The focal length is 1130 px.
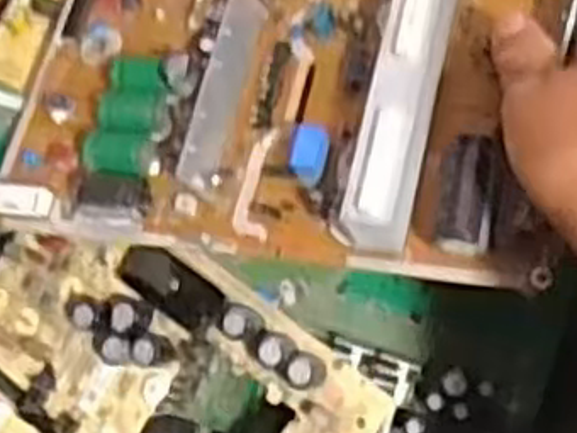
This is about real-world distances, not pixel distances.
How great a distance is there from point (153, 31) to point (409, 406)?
0.20m

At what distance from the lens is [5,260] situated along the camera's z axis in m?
0.50

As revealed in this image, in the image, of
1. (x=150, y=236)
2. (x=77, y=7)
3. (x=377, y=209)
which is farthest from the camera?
(x=77, y=7)

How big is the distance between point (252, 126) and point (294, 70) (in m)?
0.03

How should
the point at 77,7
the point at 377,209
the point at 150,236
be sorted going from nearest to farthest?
the point at 377,209 < the point at 150,236 < the point at 77,7

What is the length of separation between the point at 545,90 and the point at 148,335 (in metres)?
0.19

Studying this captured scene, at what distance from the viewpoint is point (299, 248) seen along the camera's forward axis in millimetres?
440

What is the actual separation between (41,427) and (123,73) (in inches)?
5.98

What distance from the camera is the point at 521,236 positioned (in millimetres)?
407

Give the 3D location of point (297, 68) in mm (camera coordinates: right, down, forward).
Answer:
(4, -62, 476)

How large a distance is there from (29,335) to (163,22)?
0.486 ft

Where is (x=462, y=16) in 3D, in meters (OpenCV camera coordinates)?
(0.072, -0.082, 0.460)

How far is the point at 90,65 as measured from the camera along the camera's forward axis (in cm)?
50.7

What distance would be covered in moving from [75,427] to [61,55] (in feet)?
0.54

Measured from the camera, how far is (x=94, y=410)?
18.96 inches

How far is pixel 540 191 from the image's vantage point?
354 millimetres

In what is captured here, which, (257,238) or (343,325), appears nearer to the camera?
(257,238)

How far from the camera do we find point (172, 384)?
1.593 ft

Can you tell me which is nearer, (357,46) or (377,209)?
(377,209)

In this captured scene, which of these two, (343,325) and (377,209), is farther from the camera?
(343,325)

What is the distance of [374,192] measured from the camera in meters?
0.41

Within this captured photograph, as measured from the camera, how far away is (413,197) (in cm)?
42.3

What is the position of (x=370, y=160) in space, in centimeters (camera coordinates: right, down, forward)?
(3.0, -2.1, 41.5)
